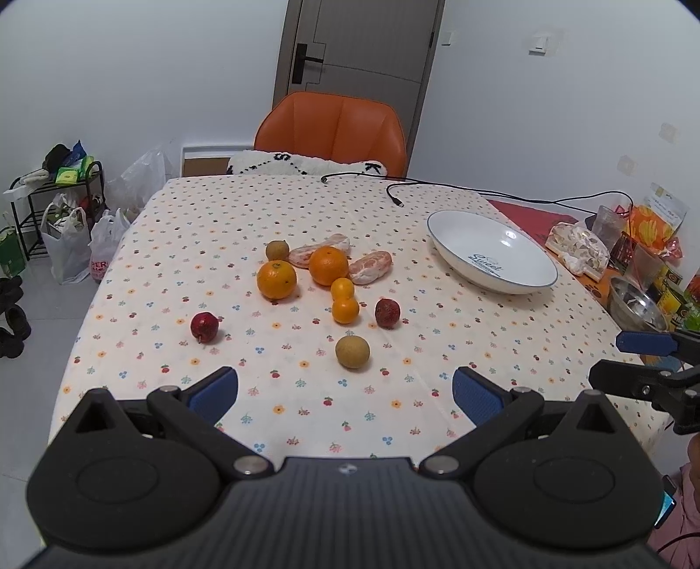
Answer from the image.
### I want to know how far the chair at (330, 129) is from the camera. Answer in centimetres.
95.2 cm.

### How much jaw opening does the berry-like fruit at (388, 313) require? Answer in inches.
1.0 in.

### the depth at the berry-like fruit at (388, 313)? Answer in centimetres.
29.4 cm.

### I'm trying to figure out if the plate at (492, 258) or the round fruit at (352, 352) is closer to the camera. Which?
The round fruit.

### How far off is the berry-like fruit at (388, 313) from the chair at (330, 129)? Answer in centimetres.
85.7 cm.

